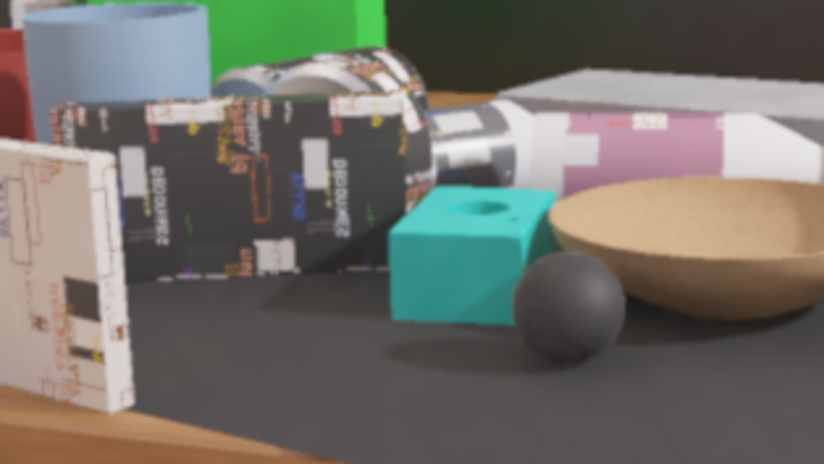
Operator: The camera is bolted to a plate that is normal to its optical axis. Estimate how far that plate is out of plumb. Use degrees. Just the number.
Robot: 14
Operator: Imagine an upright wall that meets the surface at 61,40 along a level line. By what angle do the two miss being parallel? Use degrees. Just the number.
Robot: 0
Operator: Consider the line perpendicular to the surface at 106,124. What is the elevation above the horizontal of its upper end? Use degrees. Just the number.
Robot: 1
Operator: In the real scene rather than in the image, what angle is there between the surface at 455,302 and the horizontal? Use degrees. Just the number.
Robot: 90
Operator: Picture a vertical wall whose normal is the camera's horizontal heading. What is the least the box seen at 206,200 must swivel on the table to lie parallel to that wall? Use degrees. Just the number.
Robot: 4
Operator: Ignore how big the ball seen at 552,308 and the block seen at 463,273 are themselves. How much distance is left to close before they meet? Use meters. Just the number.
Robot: 0.028
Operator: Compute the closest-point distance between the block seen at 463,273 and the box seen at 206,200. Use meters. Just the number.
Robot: 0.011
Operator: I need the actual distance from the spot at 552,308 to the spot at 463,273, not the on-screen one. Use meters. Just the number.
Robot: 0.075
